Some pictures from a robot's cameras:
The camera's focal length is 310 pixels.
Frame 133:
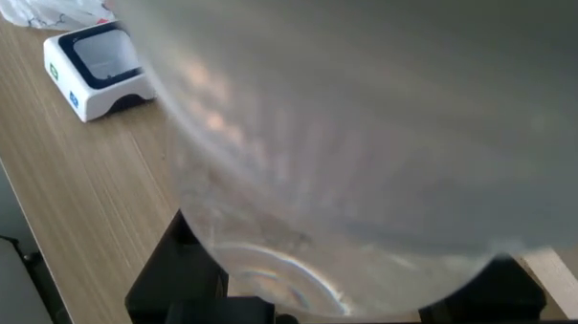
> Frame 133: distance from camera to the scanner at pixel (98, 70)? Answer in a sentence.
Looking through the camera, the scanner at pixel (98, 70) is about 38 centimeters away.
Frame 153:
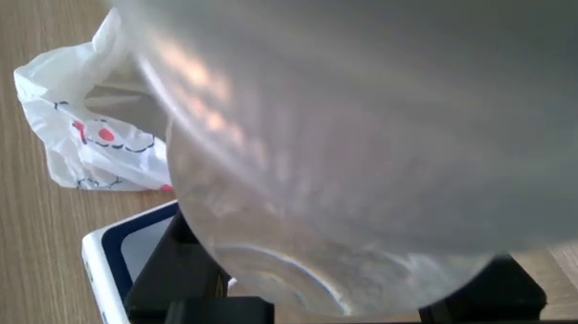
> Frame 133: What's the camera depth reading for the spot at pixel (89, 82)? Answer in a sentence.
The distance between the lens and the spot at pixel (89, 82) is 37 centimeters.
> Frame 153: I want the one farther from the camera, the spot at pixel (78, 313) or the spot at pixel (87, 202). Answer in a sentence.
Measured from the camera, the farther of the spot at pixel (78, 313) and the spot at pixel (87, 202) is the spot at pixel (87, 202).
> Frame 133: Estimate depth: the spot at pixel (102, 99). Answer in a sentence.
The scene depth at the spot at pixel (102, 99) is 38 centimeters.
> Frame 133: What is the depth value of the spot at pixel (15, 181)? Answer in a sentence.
The z-distance from the camera to the spot at pixel (15, 181) is 33 centimeters.
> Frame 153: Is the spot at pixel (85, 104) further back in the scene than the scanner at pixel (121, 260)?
yep
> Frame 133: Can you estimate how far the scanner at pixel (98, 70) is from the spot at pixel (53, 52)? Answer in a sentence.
The Euclidean distance from the spot at pixel (53, 52) to the scanner at pixel (98, 70) measures 5 centimeters.
